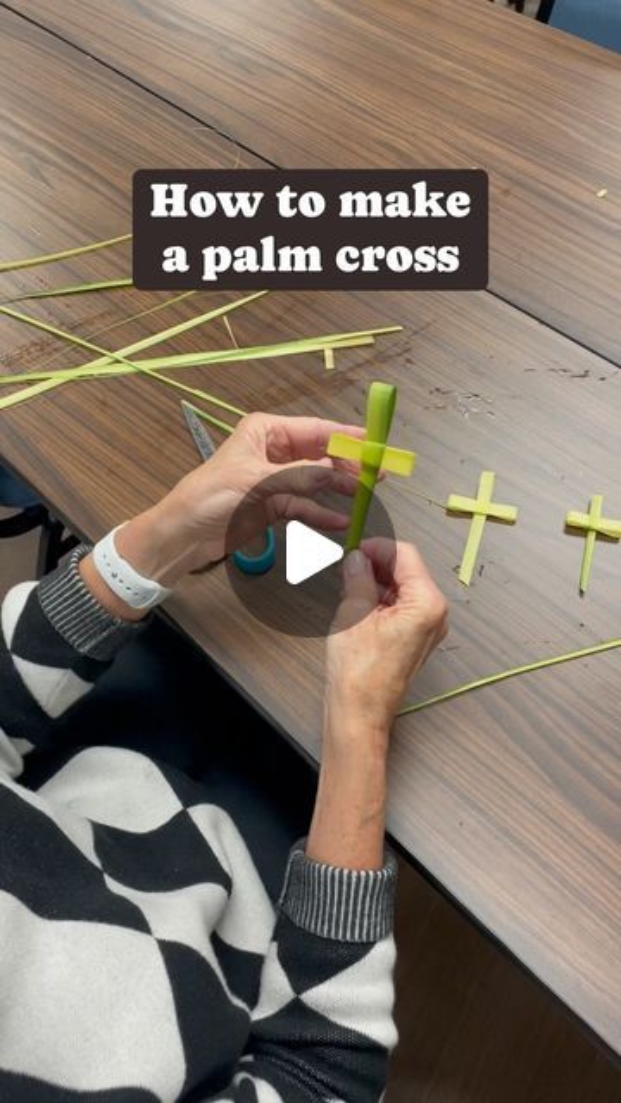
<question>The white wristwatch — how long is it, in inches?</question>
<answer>2.5</answer>
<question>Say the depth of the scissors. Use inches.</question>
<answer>44.6</answer>
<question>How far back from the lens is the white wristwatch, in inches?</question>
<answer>42.0</answer>
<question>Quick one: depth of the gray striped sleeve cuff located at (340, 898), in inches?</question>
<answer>37.8</answer>
